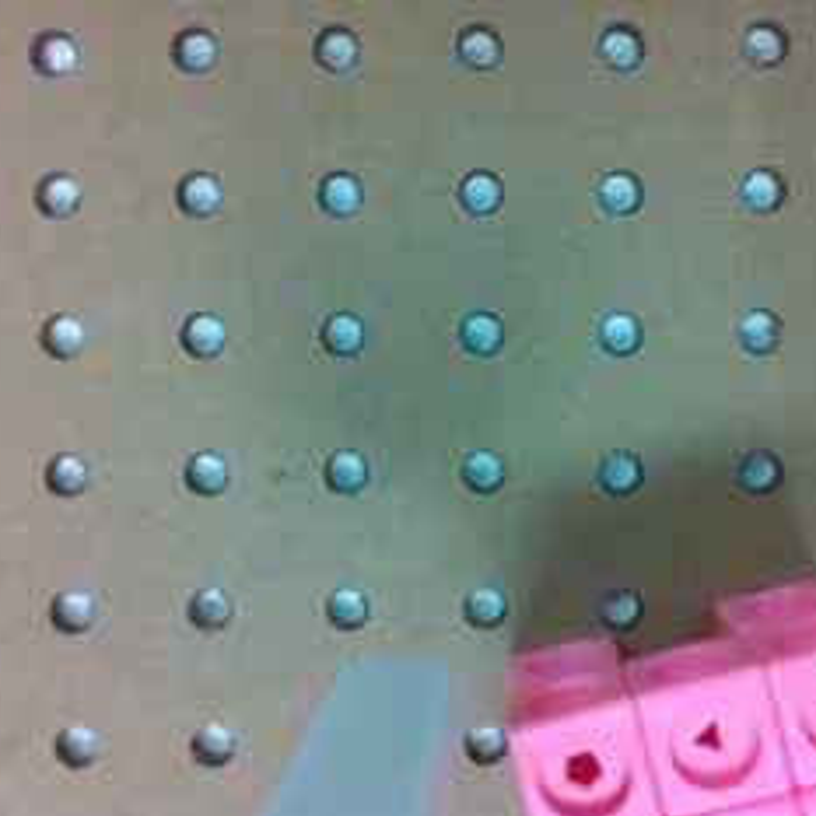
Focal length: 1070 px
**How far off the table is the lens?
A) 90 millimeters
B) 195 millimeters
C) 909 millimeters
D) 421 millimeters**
B

